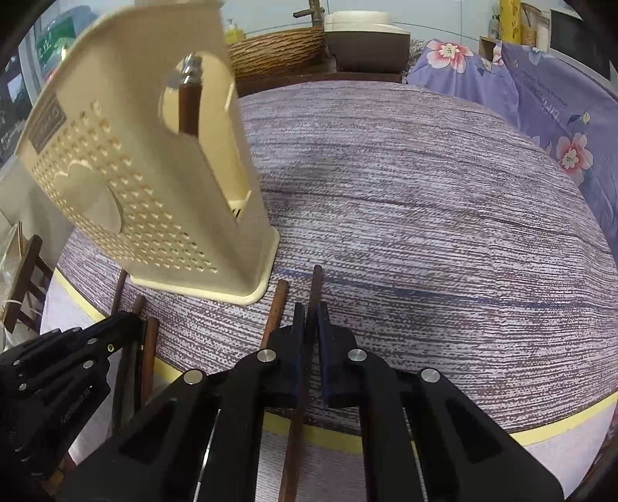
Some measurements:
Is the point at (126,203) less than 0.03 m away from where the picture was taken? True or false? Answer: false
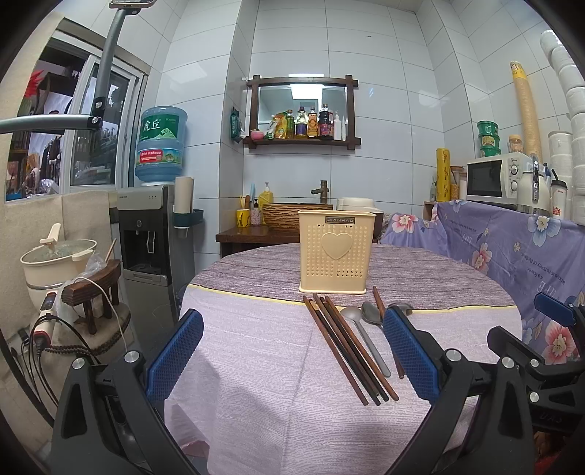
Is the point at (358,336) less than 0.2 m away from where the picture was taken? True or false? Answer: false
